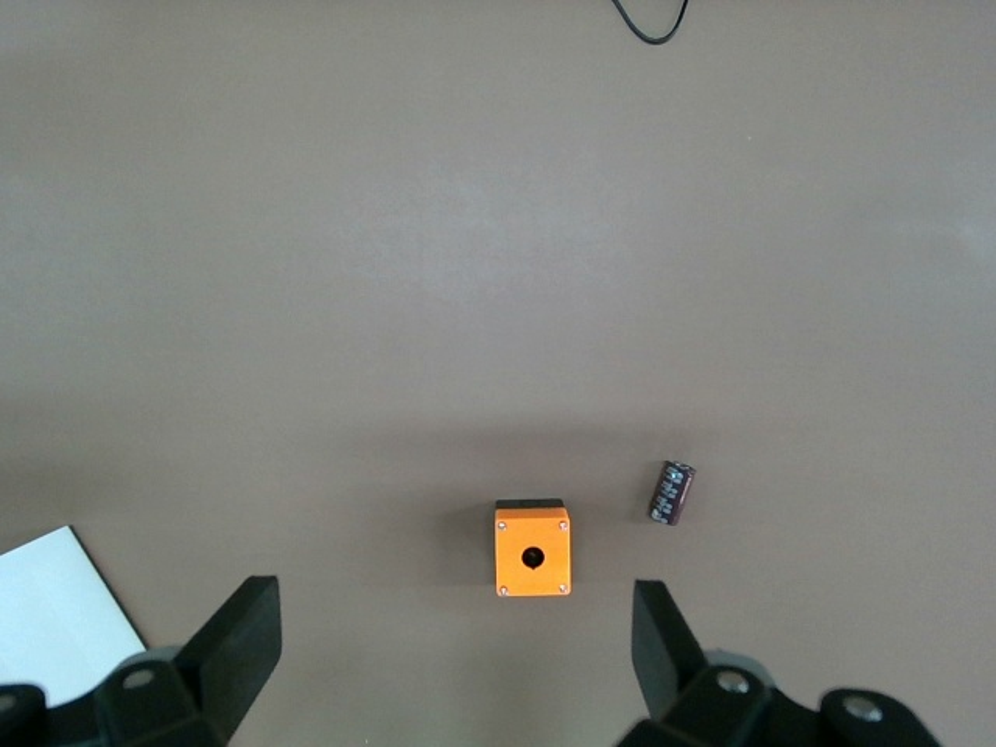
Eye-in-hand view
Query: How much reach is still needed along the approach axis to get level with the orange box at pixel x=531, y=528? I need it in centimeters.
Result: Along where the gripper points, the separation between its tips and the orange box is 39.8 cm.
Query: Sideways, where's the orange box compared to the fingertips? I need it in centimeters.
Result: The lateral shift required before the jaws line up with the orange box is 4.3 cm to the right.
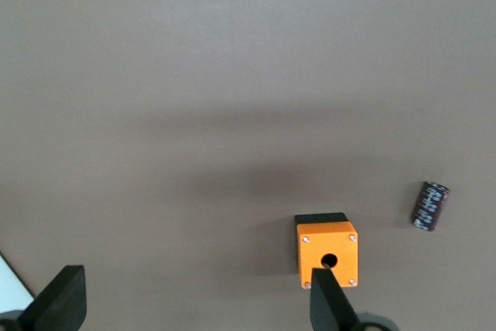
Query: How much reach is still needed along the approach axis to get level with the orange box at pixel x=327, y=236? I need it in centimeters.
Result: Along where the gripper points, the separation between its tips and the orange box is 30.9 cm.
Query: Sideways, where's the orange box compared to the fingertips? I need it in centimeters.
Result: The lateral shift required before the jaws line up with the orange box is 14.0 cm to the right.
